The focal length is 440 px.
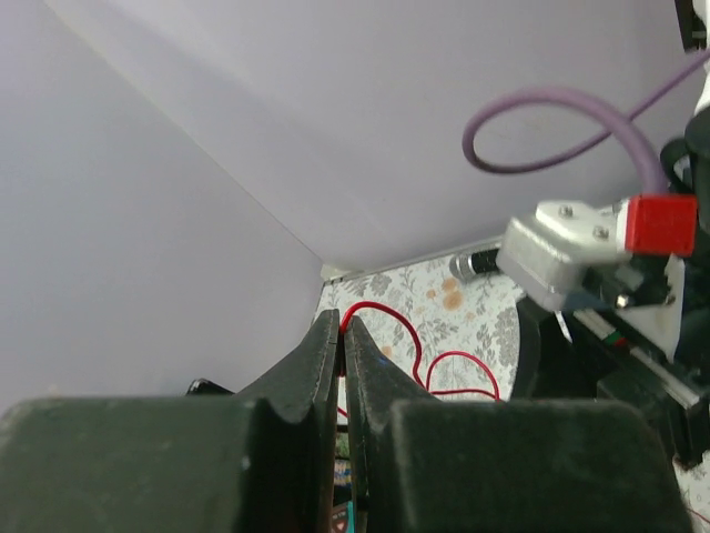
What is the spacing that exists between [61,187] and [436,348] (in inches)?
25.73

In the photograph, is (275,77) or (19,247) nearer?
(19,247)

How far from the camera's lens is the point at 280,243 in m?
1.004

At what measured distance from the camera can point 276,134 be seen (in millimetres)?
783

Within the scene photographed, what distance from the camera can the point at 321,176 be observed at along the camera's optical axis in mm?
844

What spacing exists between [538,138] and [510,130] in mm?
44

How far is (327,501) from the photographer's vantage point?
0.227 ft

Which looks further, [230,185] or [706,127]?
[230,185]

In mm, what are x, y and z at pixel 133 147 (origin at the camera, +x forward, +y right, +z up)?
(762, -375, 218)

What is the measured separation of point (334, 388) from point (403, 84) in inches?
24.66

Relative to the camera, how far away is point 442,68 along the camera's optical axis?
0.601 metres

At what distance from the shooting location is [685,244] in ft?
0.487

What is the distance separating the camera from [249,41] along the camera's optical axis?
2.095 ft

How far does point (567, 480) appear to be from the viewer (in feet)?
0.099

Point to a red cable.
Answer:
(418,350)

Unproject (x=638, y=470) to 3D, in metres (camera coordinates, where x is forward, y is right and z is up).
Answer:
(0.031, 0.021, -0.014)

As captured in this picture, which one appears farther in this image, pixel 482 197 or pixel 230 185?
pixel 230 185

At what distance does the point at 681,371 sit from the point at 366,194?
27.72 inches
